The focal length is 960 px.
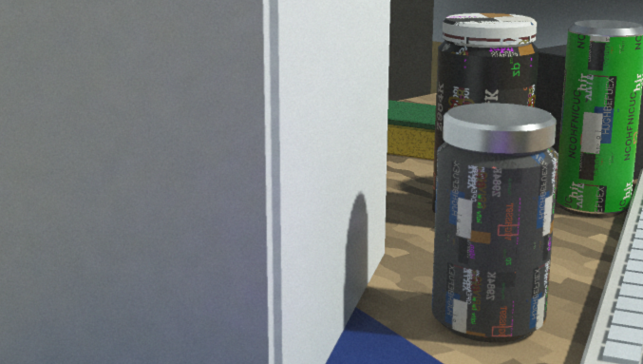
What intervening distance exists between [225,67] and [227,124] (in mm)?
21

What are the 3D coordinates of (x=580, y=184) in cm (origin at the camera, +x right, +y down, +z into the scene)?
(18.3, 0.2, 68.4)

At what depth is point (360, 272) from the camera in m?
0.544

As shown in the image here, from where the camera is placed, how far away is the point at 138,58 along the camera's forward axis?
1.199 feet

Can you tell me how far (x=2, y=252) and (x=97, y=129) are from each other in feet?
0.244

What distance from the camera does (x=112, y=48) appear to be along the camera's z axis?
367mm

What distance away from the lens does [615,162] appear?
0.675m

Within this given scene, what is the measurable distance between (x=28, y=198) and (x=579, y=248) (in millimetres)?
374

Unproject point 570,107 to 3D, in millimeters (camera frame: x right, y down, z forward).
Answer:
(175, -52, 679)

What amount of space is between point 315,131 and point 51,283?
5.12 inches

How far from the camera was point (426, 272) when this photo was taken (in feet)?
1.937

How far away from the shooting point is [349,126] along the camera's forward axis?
1.603 ft

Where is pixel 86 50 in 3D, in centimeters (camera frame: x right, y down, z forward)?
(-9.1, -5.1, 37.0)

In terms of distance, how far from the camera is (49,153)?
0.387 metres

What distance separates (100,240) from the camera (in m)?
0.393

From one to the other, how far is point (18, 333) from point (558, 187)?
0.423m

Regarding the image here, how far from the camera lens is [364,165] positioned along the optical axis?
53.2cm
